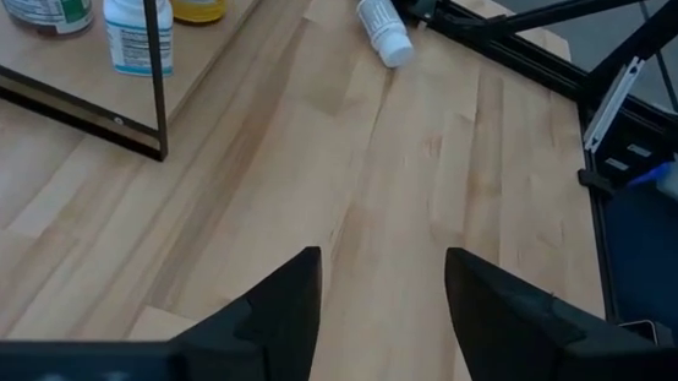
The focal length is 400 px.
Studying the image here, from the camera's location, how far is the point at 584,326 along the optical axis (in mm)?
62

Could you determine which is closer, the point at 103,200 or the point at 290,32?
the point at 103,200

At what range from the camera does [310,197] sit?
411 mm

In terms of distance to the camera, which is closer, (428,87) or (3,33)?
(3,33)

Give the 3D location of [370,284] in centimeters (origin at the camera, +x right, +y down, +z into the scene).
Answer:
(3.1, 9.2, 38.2)

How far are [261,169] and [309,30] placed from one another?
24.1 cm

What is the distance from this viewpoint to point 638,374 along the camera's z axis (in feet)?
0.141

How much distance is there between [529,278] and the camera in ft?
1.467

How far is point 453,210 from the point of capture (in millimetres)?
462

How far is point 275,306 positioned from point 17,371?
1.56 inches

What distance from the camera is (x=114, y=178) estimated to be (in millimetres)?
357

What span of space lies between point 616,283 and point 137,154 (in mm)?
597

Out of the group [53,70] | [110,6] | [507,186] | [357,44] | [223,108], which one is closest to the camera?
[110,6]

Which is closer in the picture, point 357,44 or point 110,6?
point 110,6

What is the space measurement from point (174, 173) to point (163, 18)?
0.133m

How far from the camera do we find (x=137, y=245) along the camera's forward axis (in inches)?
13.17

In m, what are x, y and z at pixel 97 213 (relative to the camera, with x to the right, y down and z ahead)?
(-0.203, 0.020, 0.338)

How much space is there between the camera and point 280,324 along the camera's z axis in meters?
0.065

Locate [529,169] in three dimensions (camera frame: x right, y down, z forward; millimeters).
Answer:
(267, -29, 545)

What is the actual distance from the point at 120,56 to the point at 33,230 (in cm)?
15.8

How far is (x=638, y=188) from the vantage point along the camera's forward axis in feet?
2.525

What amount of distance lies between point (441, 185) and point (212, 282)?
0.283 m

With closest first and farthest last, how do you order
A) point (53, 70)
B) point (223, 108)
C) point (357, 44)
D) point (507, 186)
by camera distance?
point (53, 70) → point (223, 108) → point (507, 186) → point (357, 44)
